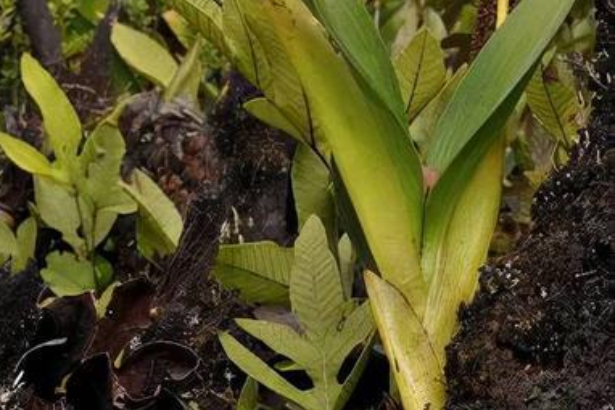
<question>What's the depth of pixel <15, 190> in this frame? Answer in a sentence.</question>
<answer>Its depth is about 1016 millimeters.</answer>
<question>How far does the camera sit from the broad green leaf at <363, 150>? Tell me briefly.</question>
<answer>About 783 millimeters from the camera.</answer>
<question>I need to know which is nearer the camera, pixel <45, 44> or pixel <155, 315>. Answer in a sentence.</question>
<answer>That would be pixel <155, 315>.</answer>
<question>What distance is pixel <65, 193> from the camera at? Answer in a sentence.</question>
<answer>I'd estimate 946 millimeters.</answer>
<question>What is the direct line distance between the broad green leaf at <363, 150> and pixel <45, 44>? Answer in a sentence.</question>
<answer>They're about 362 millimeters apart.</answer>
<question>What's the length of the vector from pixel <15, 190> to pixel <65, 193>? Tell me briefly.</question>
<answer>Close to 76 millimeters.</answer>
